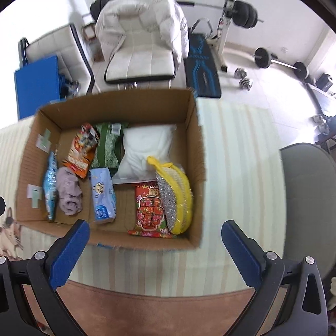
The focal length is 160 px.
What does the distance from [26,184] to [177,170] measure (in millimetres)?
309

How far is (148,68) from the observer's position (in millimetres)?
797

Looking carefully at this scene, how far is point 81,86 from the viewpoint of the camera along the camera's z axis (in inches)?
31.07

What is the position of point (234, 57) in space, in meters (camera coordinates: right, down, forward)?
(0.845, -1.366, 1.490)

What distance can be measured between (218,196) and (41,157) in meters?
0.389

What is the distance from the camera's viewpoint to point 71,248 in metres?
0.073

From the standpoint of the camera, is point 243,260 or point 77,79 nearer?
point 243,260

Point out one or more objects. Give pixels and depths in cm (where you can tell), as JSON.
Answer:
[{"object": "light blue tissue pack", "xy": [102, 199], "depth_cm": 27.3}, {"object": "open cardboard box", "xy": [197, 144]}, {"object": "crumpled mauve cloth", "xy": [68, 193]}, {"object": "grey chair", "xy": [311, 191]}, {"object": "red packet", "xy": [149, 207], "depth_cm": 29.1}, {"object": "orange cat snack bag", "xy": [81, 152]}]

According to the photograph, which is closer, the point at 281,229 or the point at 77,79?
the point at 281,229

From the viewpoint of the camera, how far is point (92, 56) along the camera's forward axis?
135.5 centimetres

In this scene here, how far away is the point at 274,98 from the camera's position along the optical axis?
4.289ft

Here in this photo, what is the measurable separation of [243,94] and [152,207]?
1444mm

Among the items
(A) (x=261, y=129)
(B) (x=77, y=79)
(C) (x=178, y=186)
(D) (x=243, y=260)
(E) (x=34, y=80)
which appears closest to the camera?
(D) (x=243, y=260)

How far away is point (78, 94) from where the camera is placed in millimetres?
783

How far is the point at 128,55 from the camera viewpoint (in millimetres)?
844

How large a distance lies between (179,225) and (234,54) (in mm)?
2133

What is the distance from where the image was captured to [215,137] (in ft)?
1.062

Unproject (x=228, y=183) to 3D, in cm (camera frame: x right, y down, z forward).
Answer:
(11.9, 2.8, 29.8)
